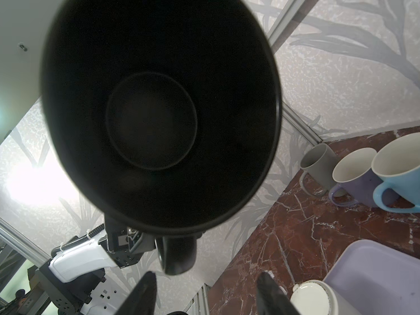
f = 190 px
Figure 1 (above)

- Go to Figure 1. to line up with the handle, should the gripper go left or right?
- Right.
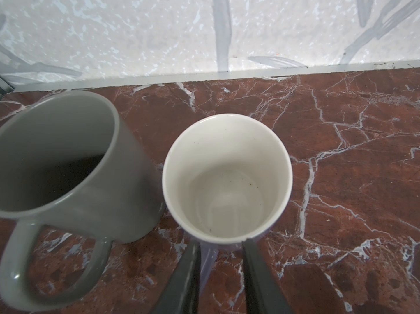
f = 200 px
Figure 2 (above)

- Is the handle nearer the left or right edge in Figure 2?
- Left.
